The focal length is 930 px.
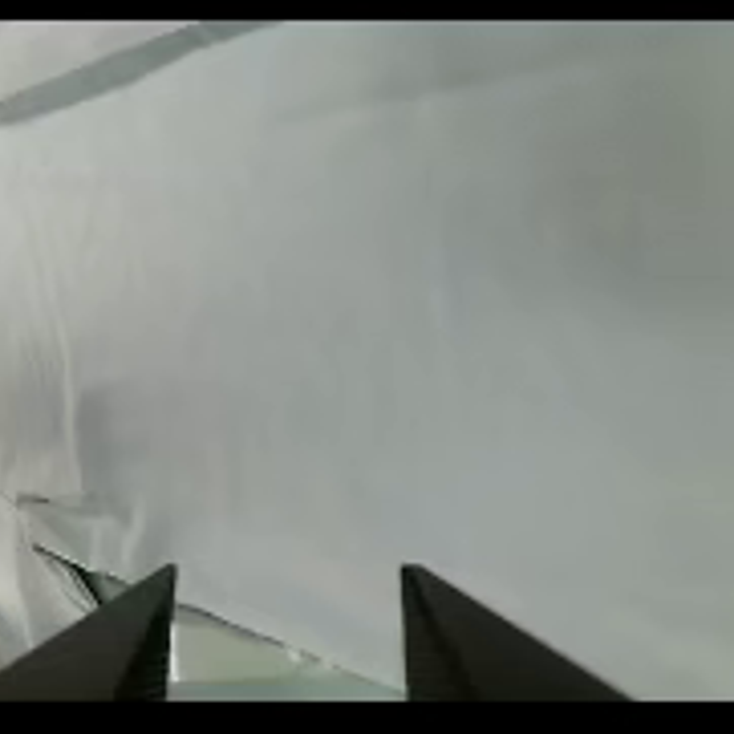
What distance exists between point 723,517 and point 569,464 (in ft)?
0.130

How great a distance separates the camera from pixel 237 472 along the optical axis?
1.146 ft

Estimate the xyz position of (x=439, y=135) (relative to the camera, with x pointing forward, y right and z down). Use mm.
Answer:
(245, 18, -59)

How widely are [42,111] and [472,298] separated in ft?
0.726

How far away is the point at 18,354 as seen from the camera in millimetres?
458

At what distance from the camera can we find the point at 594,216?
222 millimetres

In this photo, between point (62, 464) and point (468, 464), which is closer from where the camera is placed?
point (468, 464)

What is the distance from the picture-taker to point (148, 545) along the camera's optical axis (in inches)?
16.39

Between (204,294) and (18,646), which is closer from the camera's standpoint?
(204,294)

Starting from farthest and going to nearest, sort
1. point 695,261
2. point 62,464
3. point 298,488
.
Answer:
point 62,464 → point 298,488 → point 695,261

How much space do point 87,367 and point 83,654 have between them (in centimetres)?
28.7

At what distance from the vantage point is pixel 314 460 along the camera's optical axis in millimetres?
315

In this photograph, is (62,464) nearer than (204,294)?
No

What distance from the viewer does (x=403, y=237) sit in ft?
0.860

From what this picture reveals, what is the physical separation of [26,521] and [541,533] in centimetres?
35.5

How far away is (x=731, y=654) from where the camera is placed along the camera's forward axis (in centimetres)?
22.8

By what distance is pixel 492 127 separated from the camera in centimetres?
23.4

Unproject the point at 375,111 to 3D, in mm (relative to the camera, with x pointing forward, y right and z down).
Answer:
(258, 2, -69)

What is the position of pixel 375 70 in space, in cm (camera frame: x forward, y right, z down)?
(25.4, 0.2, -7.9)

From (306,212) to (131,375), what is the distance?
5.38 inches

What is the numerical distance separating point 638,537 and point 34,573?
40.0 centimetres

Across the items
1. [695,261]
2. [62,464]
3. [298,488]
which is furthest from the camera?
[62,464]

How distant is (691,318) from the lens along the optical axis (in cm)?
21.2
